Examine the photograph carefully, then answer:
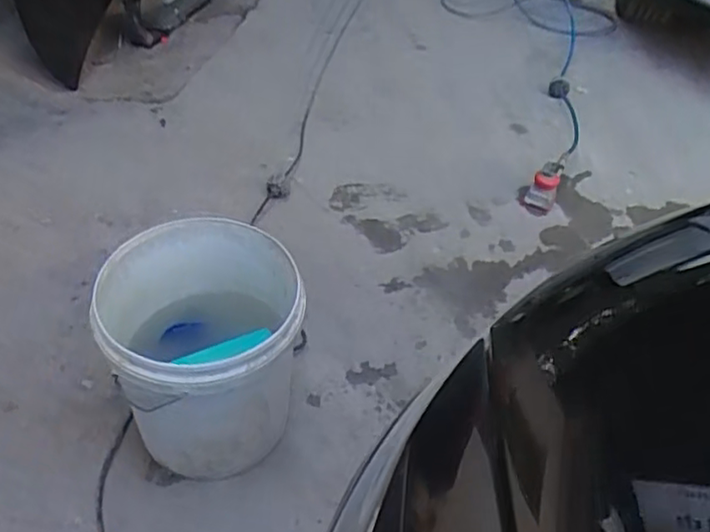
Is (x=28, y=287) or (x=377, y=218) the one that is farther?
(x=377, y=218)

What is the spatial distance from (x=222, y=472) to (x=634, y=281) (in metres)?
0.820

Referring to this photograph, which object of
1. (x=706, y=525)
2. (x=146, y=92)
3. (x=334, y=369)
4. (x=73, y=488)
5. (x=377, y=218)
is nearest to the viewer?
(x=706, y=525)

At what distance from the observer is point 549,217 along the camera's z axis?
6.099 feet

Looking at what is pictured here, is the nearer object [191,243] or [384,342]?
[191,243]

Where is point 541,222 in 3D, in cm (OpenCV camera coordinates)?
(53.2, -12.5, 187.7)

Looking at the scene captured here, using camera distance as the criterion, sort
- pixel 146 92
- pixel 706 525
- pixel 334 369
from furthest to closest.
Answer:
pixel 146 92, pixel 334 369, pixel 706 525

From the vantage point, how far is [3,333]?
1408mm

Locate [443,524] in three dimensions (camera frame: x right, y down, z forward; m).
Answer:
(0.121, 0.354, 0.901)

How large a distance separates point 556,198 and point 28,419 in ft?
4.522

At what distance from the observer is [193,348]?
1213mm

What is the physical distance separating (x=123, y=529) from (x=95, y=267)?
0.609m

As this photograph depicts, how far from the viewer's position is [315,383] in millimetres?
1416

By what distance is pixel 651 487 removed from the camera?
1068mm

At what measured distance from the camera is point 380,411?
137.5 centimetres

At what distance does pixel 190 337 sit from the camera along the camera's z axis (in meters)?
1.216

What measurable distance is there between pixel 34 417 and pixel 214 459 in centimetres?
39.0

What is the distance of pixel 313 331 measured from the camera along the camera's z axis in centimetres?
156.1

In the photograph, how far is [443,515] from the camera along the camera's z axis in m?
0.900

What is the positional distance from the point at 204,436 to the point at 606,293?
688 mm

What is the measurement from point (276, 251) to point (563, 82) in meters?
1.845

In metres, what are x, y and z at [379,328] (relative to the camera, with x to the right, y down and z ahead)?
(0.058, 0.147, 1.568)

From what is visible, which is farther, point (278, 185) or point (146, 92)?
point (146, 92)
